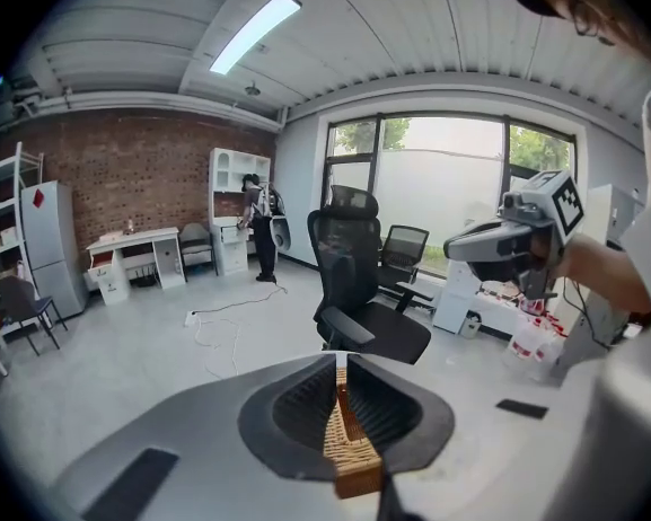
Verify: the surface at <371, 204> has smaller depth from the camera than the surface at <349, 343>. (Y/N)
N
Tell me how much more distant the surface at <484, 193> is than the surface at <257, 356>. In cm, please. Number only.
32.7
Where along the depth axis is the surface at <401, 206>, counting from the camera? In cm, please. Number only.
223.0
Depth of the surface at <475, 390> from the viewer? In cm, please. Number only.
79.6
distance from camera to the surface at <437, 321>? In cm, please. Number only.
155.8
